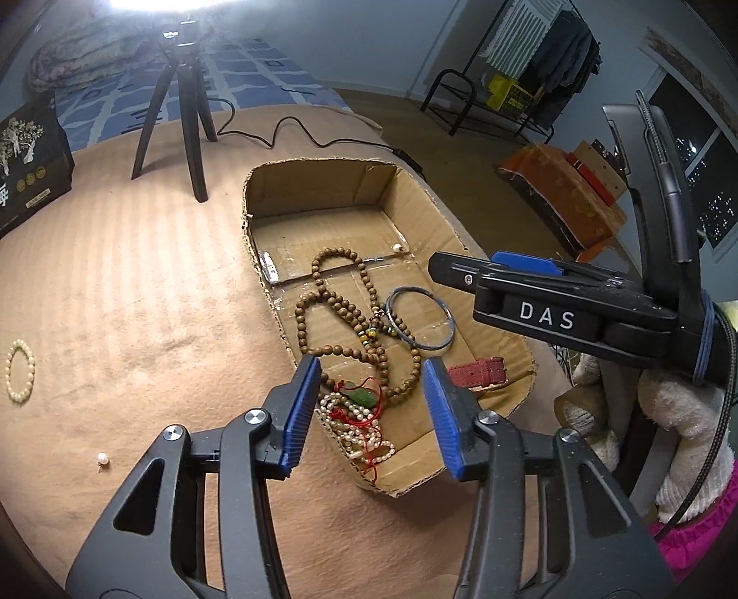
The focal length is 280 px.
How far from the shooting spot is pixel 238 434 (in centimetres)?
6.7

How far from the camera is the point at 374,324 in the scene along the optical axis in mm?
229

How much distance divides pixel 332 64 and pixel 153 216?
1.620 metres

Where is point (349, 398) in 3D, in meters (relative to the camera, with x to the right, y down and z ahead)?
(-0.014, 0.075, 0.187)

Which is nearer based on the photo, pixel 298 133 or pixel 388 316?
pixel 388 316

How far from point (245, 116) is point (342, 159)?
10.45 inches

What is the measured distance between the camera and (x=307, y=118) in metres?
0.415

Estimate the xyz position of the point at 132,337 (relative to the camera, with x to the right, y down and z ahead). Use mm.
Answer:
(-186, 36, 162)

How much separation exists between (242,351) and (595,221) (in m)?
1.516

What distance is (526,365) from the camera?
204mm

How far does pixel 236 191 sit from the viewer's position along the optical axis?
27.9 cm

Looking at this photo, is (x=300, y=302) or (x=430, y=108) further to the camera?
(x=430, y=108)

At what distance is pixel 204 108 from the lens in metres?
0.256

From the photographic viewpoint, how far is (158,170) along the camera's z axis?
25.7cm

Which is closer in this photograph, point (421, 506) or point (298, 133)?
point (421, 506)

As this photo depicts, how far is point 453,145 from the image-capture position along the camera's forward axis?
1.405 m

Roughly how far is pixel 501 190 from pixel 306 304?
139.8cm

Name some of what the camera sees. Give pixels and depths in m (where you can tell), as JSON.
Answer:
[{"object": "pearl bracelet", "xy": [21, 371]}, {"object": "green pendant", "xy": [362, 396], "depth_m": 0.188}]
